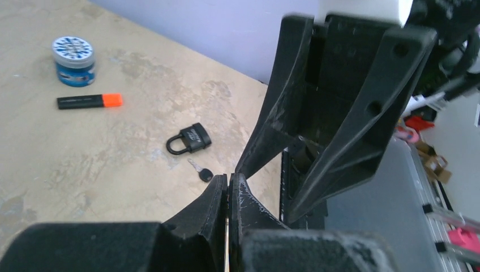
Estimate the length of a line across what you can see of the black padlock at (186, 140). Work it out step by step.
Actual size ≈ 5.3 cm
Endpoints: (182, 129), (192, 152)
Apparent size = √((192 − 182)² + (152 − 129)²) = 25 px
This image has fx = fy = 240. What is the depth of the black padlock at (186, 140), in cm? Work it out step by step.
Distance = focal length × actual size / apparent size = 240 × 5.3 / 25 = 50.9 cm
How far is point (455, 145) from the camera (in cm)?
232.5
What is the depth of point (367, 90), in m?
0.139
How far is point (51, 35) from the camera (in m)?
0.504
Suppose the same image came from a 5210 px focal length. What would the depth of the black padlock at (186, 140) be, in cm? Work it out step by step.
Distance = focal length × actual size / apparent size = 5210 × 5.3 / 25 = 1104.5 cm
